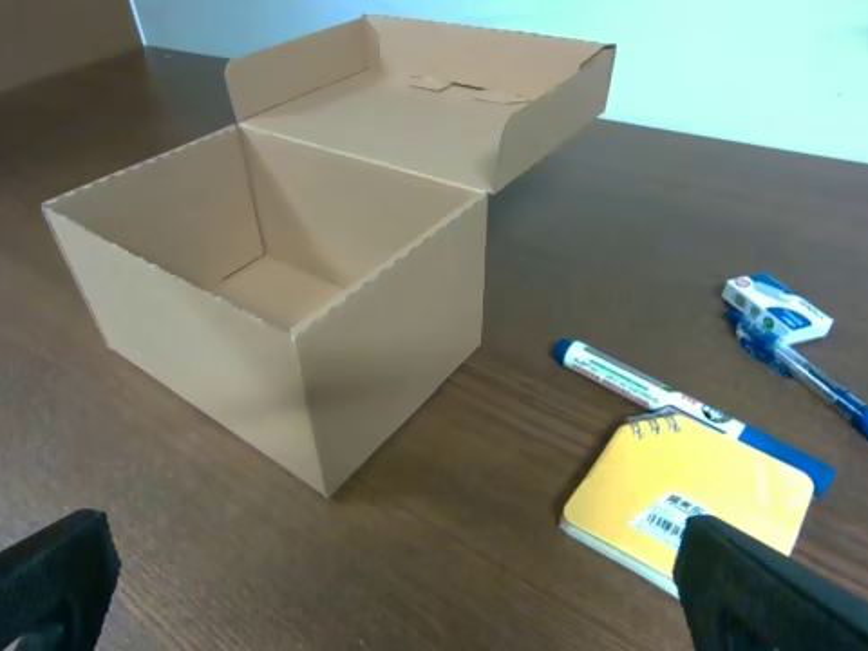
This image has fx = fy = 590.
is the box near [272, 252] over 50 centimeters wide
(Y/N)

N

